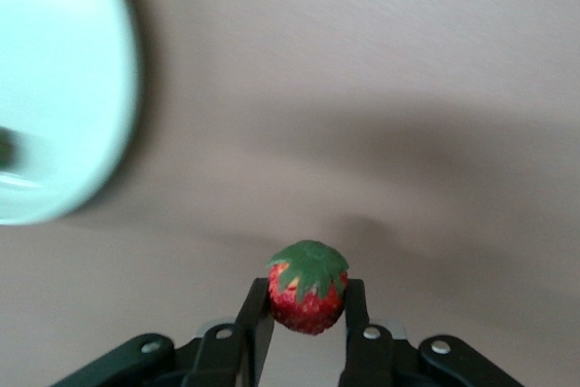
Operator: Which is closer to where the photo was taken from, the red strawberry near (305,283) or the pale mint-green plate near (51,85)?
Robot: red strawberry
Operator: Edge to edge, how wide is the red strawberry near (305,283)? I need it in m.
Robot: 0.029
